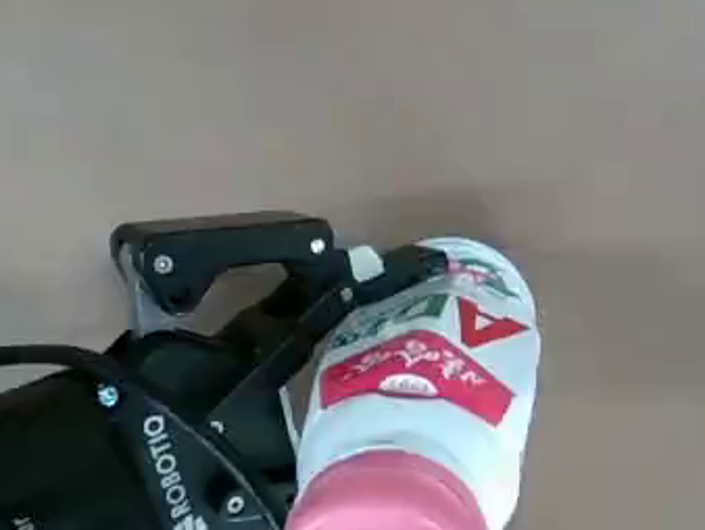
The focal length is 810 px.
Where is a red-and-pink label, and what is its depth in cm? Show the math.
Pixel: (416, 364)
Opposite edges: (334, 363), (502, 382)
Size in the image = sqrt((502 - 334)**2 + (382 - 363)**2) = 169 px
True size ~ 4.2 cm
Depth = focal length * true size / size in the image = 810 * 4.2 / 169 = 20.1 cm
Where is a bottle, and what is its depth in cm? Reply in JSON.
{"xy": [411, 447], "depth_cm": 16.4}
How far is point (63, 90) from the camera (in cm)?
33.1
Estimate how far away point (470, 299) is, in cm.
24.4
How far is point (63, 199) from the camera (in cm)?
34.1
